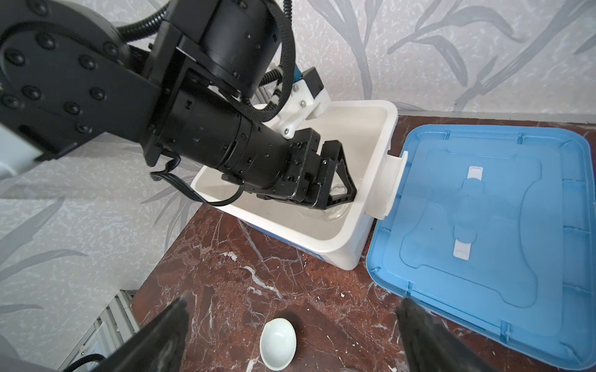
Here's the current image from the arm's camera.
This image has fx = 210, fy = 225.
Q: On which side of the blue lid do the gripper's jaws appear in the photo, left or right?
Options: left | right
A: left
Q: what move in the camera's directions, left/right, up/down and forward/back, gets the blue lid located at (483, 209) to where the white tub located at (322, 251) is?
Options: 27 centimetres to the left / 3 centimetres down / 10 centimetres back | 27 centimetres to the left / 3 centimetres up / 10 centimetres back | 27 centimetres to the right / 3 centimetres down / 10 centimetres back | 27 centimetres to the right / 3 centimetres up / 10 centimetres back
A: 27 centimetres to the left / 3 centimetres down / 10 centimetres back
